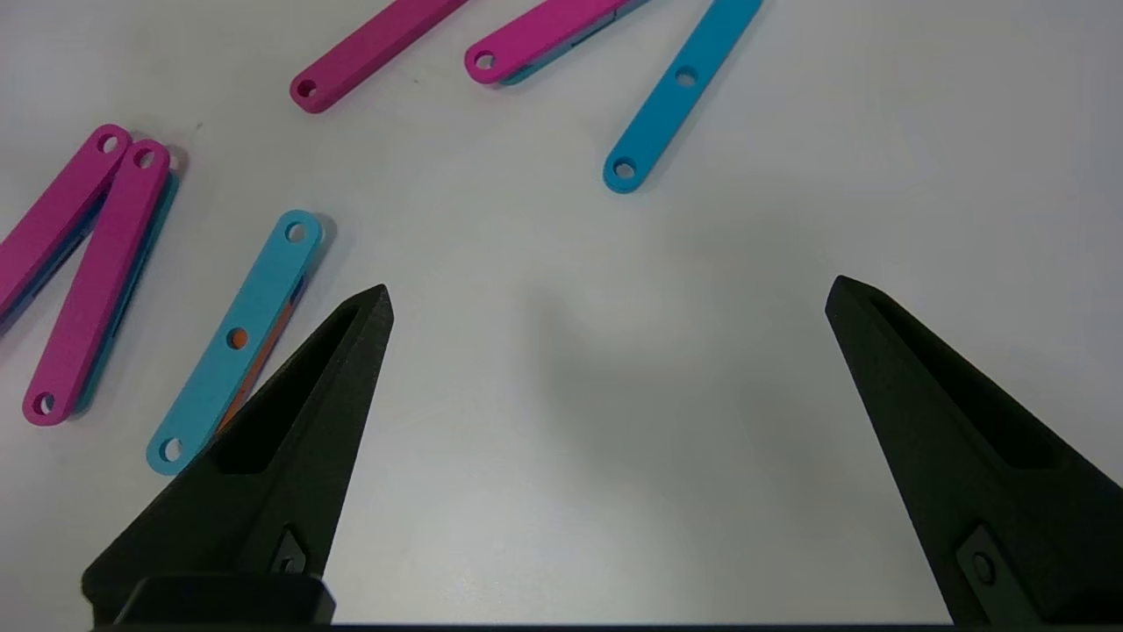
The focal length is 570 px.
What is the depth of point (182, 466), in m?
0.224
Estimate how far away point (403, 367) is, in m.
0.238
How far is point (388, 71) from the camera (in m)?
0.265
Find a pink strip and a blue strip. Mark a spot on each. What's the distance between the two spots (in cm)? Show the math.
Pink strip: at (134, 191), depth ~ 24.8 cm
Blue strip: at (629, 150), depth ~ 24.1 cm
Offset across the image ~ 21.6 cm
Depth offset = 24.8 - 24.1 = 0.7 cm
Distance = sqrt(offset across the image**2 + depth offset**2) = sqrt(21.6**2 + 0.7**2) = 21.6 cm
